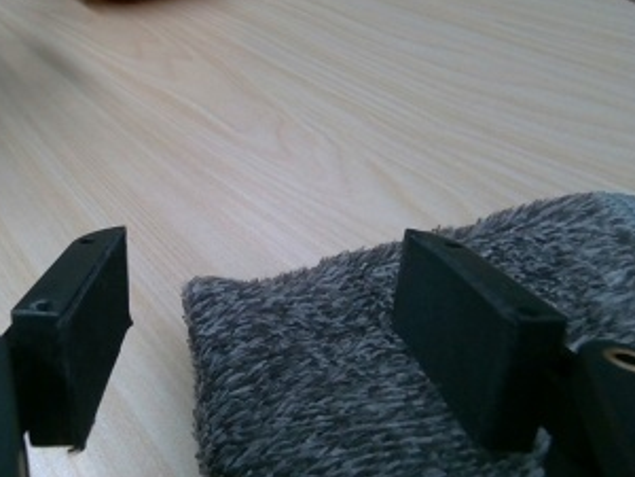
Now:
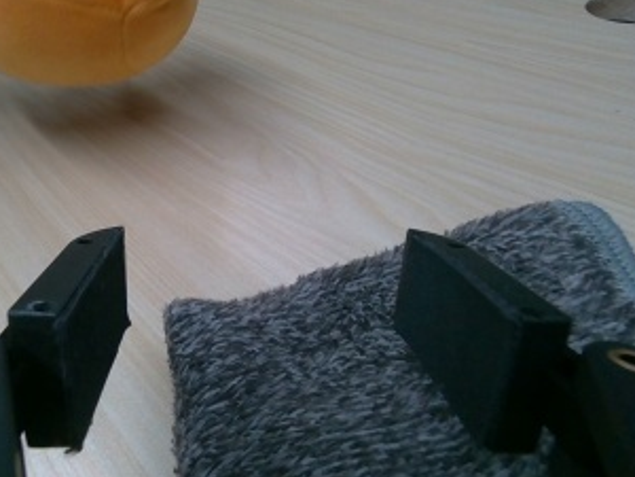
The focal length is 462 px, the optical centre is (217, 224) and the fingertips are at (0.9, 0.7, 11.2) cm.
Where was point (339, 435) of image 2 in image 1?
[370, 426]
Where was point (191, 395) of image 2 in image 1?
[214, 378]
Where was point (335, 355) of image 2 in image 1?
[362, 342]
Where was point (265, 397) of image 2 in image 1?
[291, 383]
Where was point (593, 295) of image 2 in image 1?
out of view
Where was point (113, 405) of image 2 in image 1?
[124, 383]
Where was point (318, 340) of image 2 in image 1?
[345, 325]
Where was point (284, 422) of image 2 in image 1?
[311, 410]
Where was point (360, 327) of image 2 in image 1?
[388, 314]
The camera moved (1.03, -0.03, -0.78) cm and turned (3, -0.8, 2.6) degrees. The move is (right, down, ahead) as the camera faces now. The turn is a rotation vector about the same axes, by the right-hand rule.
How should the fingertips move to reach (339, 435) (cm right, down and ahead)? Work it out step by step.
Match in image 1: (370, 426)
Lens distortion: small
With the camera's turn undone = (370, 426) rotated by (-3, 0.8, -2.6) degrees = (391, 449)
Shift in x = 391 - 339 = 52 px
Pixels from centre = 391 - 217 = 174 px
Depth = (focal length * move right - pixels from centre * move ahead) / shift = (462 * 1.03 - 174 * (-0.78)) / 52 = (475.86 - (-135.72)) / 52 = 611.58 / 52 = 11.8 cm
Right of the camera = (x - centre x) * depth / focal length = (339 - 217) * 11.8 / 462 = 3.1 cm
Down from the camera = (y - centre y) * depth / focal length = (435 - 224) * 11.8 / 462 = 5.4 cm
Offset = (right, down, depth) - fingertips = (3.1, 5.4, 11.8) - (0.9, 0.7, 11.2) = (2.2, 4.7, 0.6) cm
Between the fingers? no
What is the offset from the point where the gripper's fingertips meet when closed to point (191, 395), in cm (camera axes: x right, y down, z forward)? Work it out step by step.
Match in image 1: (214, 378)
Lens distortion: small
With the camera's turn undone = (214, 378) rotated by (-3, 0.8, -2.6) degrees = (228, 405)
Shift in x = 228 - 191 = 37 px
Pixels from centre = 228 - 217 = 11 px
Depth = (focal length * move right - pixels from centre * move ahead) / shift = (462 * 1.03 - 11 * (-0.78)) / 37 = (475.86 - (-8.58)) / 37 = 484.44 / 37 = 13.1 cm
Right of the camera = (x - centre x) * depth / focal length = (191 - 217) * 13.1 / 462 = -0.7 cm
Down from the camera = (y - centre y) * depth / focal length = (395 - 224) * 13.1 / 462 = 4.8 cm
Offset = (right, down, depth) - fingertips = (-0.7, 4.8, 13.1) - (0.9, 0.7, 11.2) = (-1.6, 4.1, 1.9) cm
Between the fingers? no
